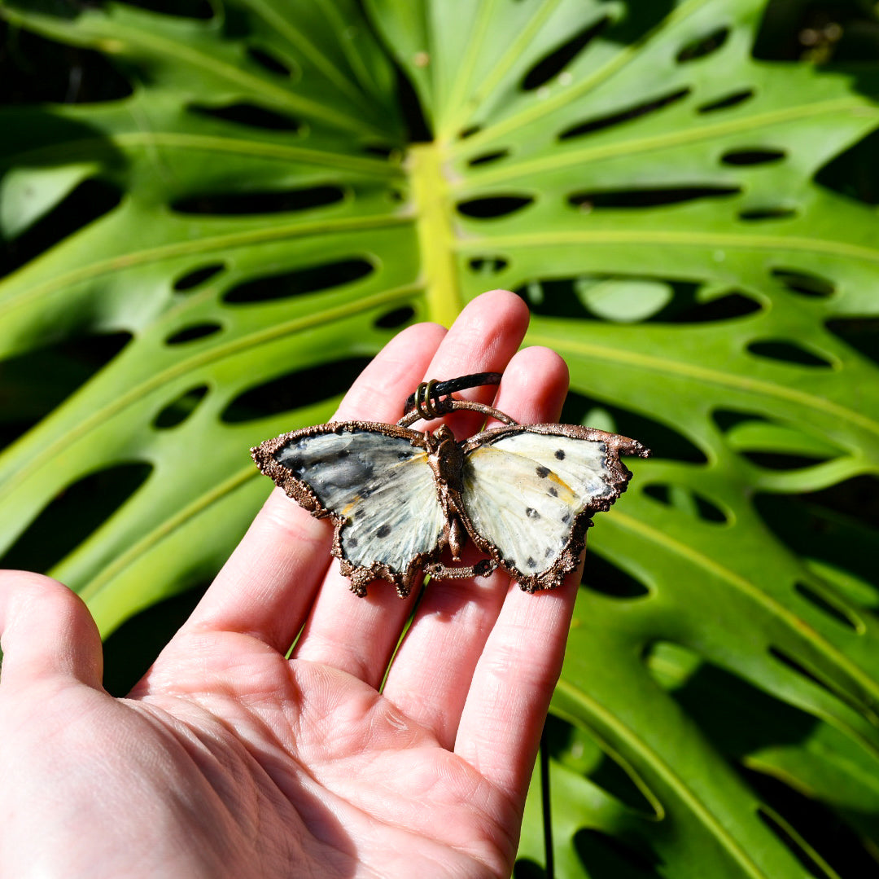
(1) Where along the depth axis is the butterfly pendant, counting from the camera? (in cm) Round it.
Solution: About 25 cm
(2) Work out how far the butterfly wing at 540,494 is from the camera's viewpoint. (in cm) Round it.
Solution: About 25 cm
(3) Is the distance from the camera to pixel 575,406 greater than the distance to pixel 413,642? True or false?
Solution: True
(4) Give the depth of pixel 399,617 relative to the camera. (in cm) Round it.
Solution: About 25 cm
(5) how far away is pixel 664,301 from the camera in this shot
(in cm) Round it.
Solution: About 32 cm
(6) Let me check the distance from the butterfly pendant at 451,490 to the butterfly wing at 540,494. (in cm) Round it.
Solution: About 2 cm
